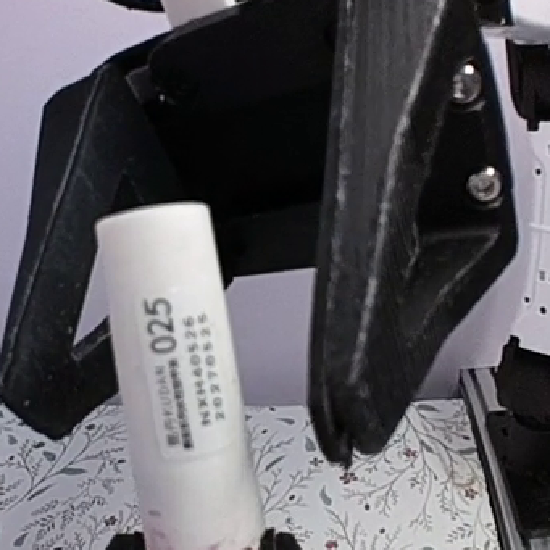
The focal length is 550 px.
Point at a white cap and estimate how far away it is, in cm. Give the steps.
Location: (166, 302)
Edge pixels: (121, 394), (236, 375)
Span in pixels = √((236 − 121)² + (394 − 375)²) = 117 px
True span ≈ 1.4 cm
Depth = focal length × true span ÷ span in pixels = 550 × 1.4 ÷ 117 = 6.6 cm
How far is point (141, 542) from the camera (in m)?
0.08
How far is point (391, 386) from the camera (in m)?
0.06
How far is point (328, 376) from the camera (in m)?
0.06
